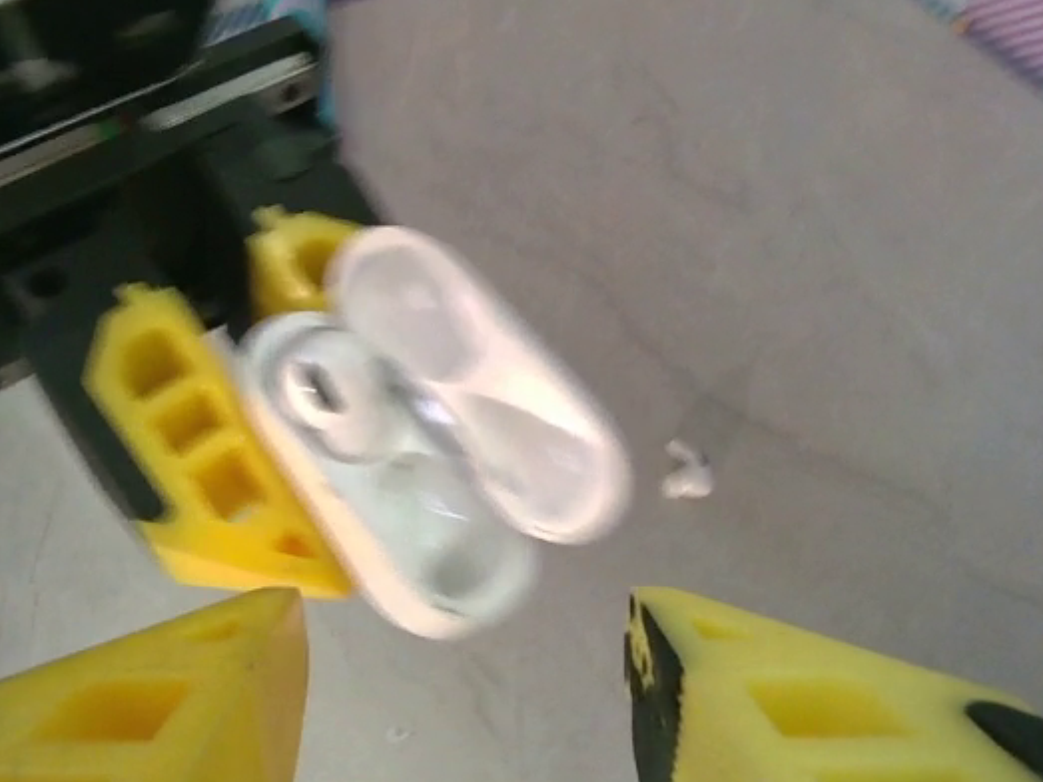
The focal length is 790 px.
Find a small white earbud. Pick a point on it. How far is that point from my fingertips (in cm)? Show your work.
Where the fingertips would meet: pixel (465, 629), depth ≈ 9.3 cm
Small white earbud: pixel (332, 380), depth ≈ 12.5 cm
Forward = object depth − fingertip depth = 12.5 − 9.3 = 3.2 cm
Right of the fingertips ≈ -2.1 cm
Down from the fingertips ≈ -2.8 cm
Straight-line distance = √(forward² + right² + down²) = √(3.2² + (-2.1)² + (-2.8)²) = 4.7 cm
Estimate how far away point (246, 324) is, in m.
0.16
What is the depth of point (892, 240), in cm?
46.6
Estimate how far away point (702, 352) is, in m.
0.43
